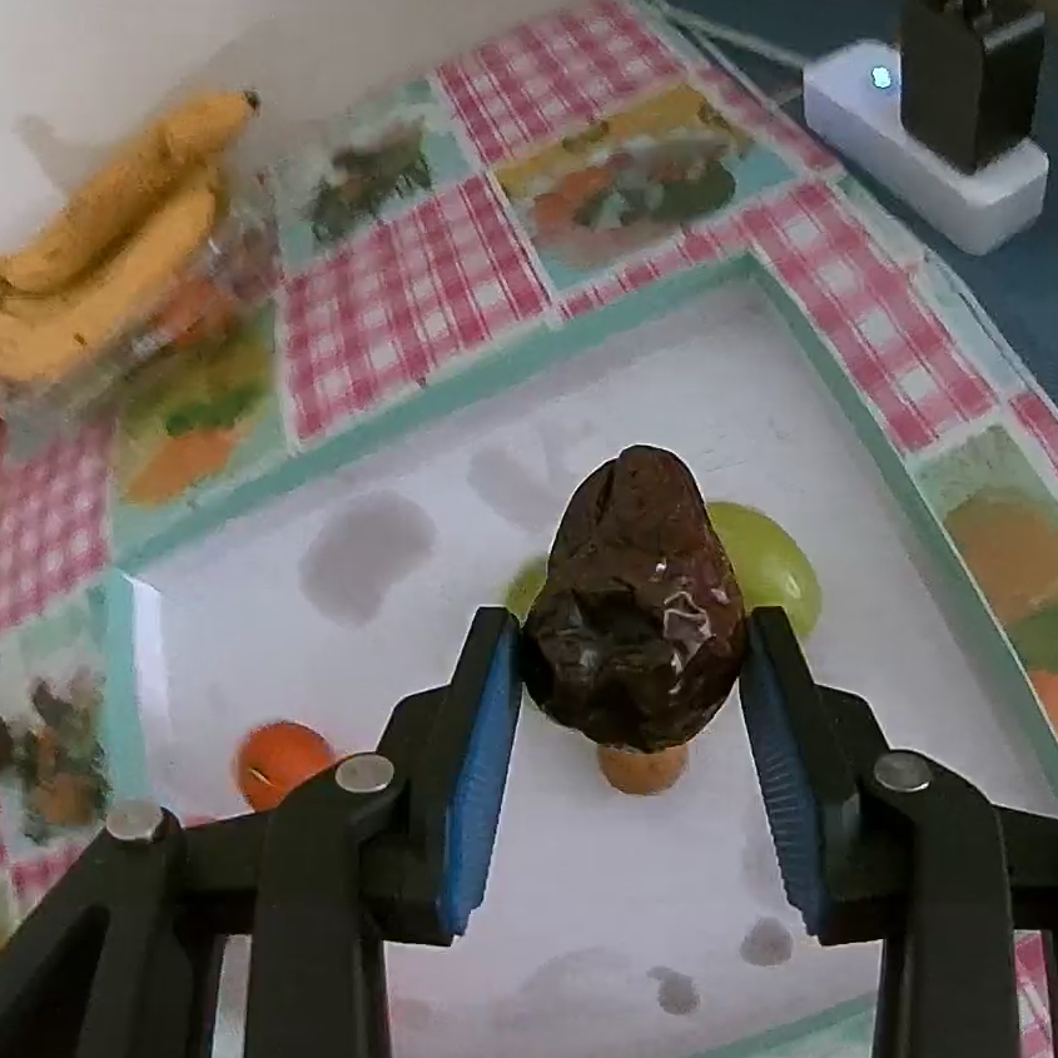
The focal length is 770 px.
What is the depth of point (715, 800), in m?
0.206
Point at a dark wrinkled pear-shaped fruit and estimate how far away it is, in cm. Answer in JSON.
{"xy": [634, 606], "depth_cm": 11.0}
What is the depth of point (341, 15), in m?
0.399
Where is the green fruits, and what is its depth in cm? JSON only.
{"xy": [771, 562], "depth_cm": 20.3}
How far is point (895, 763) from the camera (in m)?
0.079
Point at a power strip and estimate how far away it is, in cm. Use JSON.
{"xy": [952, 190], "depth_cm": 26.9}
